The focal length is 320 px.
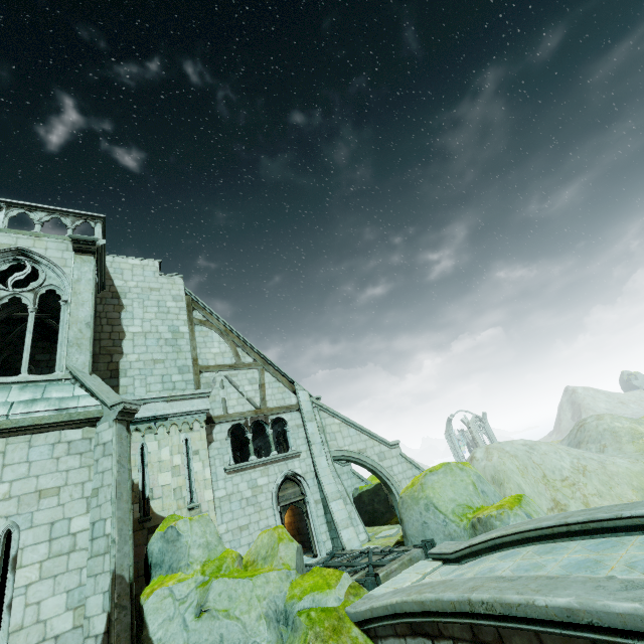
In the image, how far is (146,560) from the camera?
8.52 m

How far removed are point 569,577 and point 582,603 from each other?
0.70m

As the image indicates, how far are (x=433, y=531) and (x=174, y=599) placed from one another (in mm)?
7366

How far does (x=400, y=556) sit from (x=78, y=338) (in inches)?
449

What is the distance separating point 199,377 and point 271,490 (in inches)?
223

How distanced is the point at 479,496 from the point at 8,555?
54.6 feet

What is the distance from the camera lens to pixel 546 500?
3453 centimetres

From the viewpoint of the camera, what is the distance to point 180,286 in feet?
51.0

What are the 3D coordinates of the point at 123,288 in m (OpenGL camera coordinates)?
(-8.71, 1.48, -14.11)

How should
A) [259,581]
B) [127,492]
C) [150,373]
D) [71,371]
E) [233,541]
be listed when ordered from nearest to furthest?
[259,581], [127,492], [71,371], [233,541], [150,373]

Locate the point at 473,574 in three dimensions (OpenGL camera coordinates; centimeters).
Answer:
(301, -501, -641)

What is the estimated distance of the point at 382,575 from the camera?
8.45 m

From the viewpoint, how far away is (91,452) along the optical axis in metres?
7.83

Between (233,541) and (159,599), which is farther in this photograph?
(233,541)

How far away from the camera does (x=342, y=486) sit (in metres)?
14.8

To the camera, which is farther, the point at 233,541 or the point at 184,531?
the point at 233,541

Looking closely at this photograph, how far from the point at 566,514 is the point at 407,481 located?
36.6 feet

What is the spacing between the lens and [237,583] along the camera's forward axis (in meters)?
7.09

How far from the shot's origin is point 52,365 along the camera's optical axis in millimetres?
14352

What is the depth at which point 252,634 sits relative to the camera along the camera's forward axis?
21.1 ft

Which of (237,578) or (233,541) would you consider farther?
(233,541)

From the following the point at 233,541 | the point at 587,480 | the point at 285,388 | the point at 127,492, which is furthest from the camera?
the point at 587,480

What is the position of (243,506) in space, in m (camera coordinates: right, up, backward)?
(-3.08, -7.21, -12.57)
